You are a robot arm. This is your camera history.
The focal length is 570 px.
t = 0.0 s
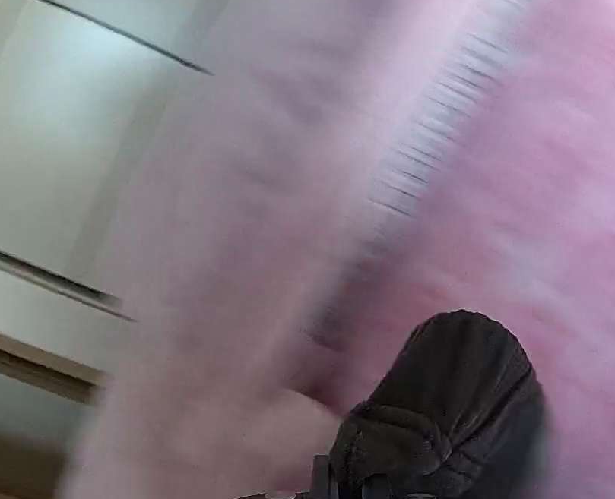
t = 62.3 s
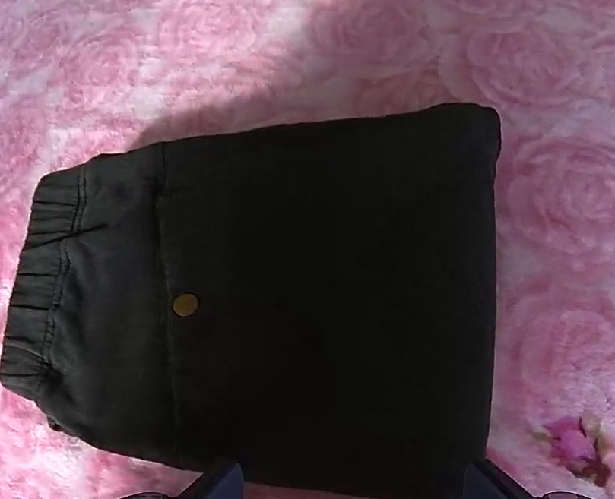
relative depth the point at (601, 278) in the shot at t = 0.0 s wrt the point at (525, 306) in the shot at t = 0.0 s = -5.1 centimeters.
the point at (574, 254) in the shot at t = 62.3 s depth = 34.8 centimeters.
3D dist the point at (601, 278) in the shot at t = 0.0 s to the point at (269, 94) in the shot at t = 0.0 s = 34.7 centimeters.
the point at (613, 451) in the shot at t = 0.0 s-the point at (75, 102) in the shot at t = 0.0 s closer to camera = The point at (613, 451) in the shot at t = 0.0 s.
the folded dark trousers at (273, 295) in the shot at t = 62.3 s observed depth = 31.4 centimeters.
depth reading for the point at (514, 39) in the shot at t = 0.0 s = 53.1 centimeters.
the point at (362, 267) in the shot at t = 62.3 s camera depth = 31.9 centimeters.
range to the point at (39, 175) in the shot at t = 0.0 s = 179.7 centimeters.
